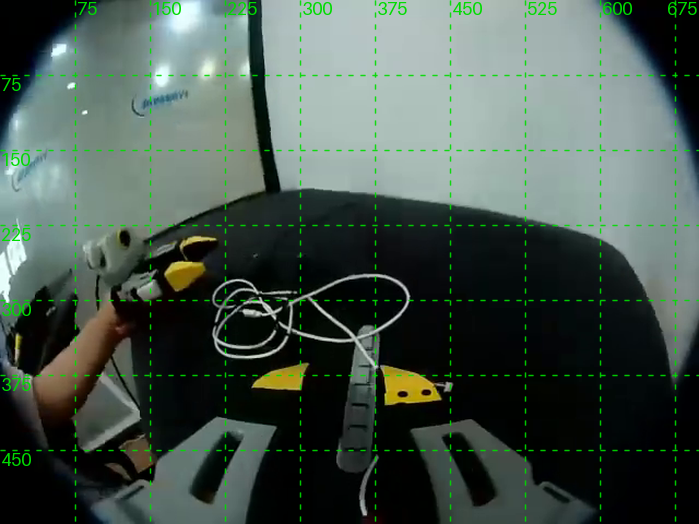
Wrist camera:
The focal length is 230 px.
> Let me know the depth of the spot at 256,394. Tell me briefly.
7.6 cm.
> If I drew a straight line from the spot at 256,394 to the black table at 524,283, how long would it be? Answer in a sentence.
I'd say 30.5 cm.
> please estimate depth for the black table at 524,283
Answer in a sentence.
Its depth is about 23.2 cm.
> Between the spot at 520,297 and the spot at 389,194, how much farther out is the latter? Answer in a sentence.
The spot at 389,194 is farther by 39.5 cm.
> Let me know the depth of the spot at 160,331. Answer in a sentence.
Its depth is about 21.0 cm.
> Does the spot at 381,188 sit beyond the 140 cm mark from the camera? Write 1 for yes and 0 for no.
0
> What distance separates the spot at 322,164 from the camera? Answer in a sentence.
That's 67.6 cm.
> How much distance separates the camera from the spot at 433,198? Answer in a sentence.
Its depth is about 54.1 cm.
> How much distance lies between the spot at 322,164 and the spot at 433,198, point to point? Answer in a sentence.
I get 35.7 cm.
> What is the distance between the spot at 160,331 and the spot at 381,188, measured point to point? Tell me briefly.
Best guess: 59.7 cm.
